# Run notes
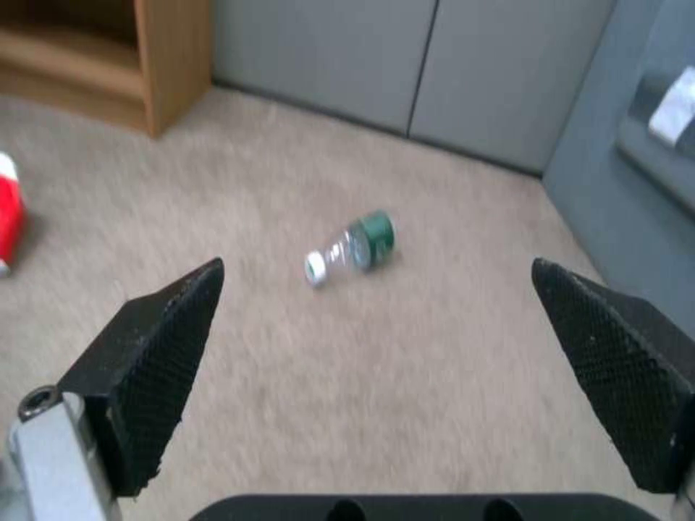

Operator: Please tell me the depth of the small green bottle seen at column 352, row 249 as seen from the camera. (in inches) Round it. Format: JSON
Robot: {"answer_in": 20}
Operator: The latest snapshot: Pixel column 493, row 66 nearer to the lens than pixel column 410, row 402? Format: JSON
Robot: {"answer": false}
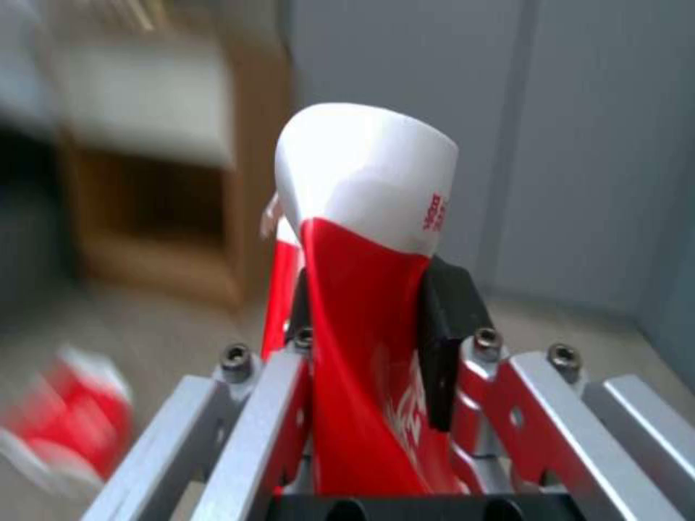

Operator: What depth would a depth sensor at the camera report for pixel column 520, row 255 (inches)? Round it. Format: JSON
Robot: {"answer_in": 33}
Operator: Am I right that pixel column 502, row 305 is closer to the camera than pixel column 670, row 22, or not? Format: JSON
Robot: {"answer": false}
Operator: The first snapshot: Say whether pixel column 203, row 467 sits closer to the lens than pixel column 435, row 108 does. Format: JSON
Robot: {"answer": true}
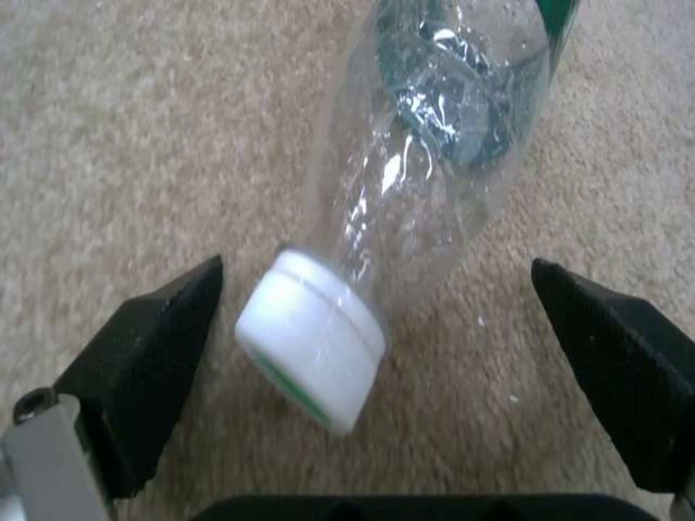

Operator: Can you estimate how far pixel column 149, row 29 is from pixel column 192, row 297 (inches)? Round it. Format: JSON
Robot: {"answer_in": 4}
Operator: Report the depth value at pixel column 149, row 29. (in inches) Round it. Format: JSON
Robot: {"answer_in": 6}
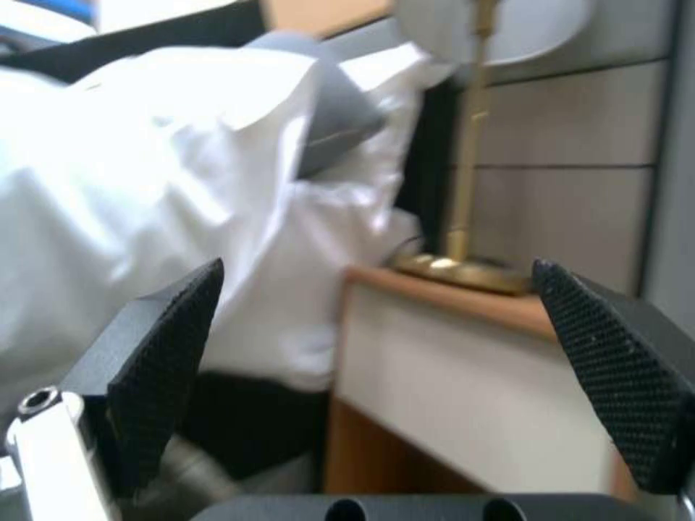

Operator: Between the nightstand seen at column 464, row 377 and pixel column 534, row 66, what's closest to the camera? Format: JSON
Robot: {"answer": "nightstand seen at column 464, row 377"}
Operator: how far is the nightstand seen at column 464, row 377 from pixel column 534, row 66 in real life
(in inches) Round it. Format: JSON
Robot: {"answer_in": 19}
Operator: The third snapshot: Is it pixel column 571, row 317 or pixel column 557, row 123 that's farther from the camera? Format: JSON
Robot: {"answer": "pixel column 557, row 123"}
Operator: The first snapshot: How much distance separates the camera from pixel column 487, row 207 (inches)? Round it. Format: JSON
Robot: {"answer_in": 28}
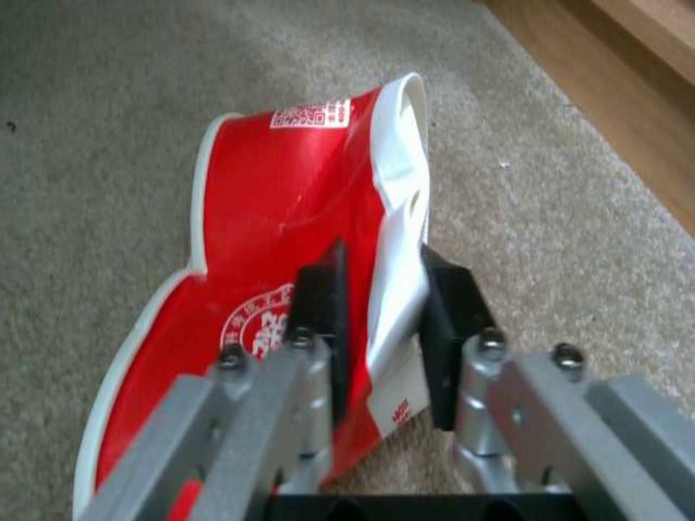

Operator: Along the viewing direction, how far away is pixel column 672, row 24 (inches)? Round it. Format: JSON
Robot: {"answer_in": 10}
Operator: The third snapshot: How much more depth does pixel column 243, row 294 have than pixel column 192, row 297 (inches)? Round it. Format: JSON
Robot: {"answer_in": 1}
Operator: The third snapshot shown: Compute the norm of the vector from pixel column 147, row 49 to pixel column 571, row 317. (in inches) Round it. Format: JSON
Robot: {"answer_in": 7}
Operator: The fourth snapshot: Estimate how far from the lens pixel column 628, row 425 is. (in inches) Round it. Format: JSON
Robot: {"answer_in": 3}
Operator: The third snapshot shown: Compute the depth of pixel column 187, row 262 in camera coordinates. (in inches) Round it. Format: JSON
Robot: {"answer_in": 5}
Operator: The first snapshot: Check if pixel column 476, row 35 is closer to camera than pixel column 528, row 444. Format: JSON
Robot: {"answer": false}
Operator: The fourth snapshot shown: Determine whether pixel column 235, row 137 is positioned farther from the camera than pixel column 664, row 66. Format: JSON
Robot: {"answer": false}
